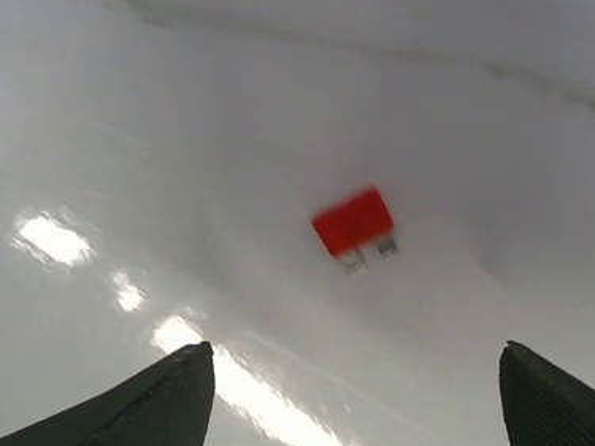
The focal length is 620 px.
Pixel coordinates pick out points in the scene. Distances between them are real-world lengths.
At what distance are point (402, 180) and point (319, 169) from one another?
22mm

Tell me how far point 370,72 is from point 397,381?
85 mm

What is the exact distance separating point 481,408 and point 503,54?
0.320 feet

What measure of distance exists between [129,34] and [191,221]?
48mm

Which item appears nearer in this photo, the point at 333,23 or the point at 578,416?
the point at 578,416

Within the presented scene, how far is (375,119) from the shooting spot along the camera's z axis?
0.158 metres

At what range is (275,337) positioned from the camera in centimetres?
17.4

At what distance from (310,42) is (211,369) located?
8.3 centimetres

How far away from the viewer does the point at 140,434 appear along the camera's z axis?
0.103 metres

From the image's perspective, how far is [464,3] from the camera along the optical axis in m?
0.151

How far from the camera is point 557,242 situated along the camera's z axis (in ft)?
0.528

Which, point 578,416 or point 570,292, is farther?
point 570,292

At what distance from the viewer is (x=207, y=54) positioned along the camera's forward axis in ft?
0.520

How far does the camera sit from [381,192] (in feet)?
0.531

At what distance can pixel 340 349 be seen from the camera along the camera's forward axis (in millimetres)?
173

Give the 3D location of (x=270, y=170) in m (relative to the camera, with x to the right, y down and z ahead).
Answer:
(-0.007, -0.013, 0.163)

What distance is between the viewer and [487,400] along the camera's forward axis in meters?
0.173

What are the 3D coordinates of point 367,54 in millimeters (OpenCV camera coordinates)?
(17, -41, 155)

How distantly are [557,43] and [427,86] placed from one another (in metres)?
0.033

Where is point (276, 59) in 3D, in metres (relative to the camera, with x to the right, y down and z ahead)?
(-0.005, -0.040, 0.157)

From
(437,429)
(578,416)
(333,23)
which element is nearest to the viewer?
(578,416)

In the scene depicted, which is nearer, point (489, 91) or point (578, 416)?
point (578, 416)

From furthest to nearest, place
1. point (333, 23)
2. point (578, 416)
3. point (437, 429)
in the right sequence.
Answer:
point (437, 429) > point (333, 23) > point (578, 416)
